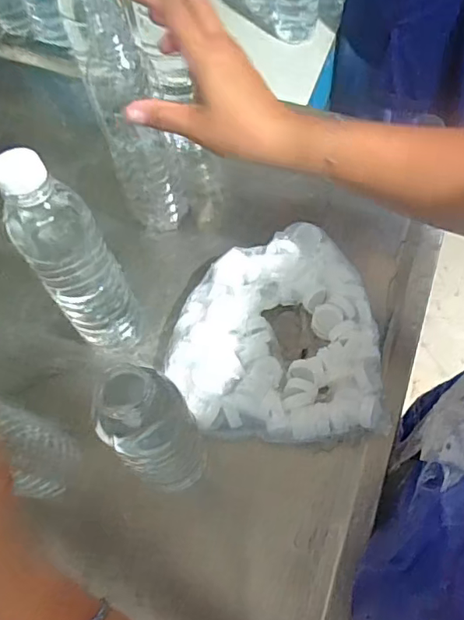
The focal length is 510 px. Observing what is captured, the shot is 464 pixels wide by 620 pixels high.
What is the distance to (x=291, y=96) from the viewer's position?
0.81m

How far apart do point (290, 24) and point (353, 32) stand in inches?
3.67

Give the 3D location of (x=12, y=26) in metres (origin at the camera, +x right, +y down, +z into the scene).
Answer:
(-0.269, -0.347, 0.774)

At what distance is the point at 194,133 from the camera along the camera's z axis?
0.42 m

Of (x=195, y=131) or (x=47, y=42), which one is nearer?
(x=195, y=131)

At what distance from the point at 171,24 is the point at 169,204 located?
18.4 centimetres

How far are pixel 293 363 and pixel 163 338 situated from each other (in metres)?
0.14

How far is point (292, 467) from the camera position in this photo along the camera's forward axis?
0.47 meters

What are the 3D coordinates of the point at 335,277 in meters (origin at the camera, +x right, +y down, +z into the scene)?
(0.108, -0.029, 0.523)

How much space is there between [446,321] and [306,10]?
1.03m

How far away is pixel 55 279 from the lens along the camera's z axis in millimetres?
441

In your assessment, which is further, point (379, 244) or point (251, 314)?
point (379, 244)

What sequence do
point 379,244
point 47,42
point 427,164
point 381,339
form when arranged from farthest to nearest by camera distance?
1. point 47,42
2. point 379,244
3. point 381,339
4. point 427,164

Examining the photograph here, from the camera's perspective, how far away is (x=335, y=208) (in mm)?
593

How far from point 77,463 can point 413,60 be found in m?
0.66

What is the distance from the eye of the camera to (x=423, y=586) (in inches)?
9.33

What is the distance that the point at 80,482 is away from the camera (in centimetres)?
47.0

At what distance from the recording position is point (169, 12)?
414 mm

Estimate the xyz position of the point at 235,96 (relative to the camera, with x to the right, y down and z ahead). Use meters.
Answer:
(0.007, -0.148, 0.403)

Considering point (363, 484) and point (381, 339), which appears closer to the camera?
point (363, 484)

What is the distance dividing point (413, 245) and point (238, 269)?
0.648 ft

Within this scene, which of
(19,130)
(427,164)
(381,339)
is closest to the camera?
(427,164)

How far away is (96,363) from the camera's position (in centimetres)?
52.9
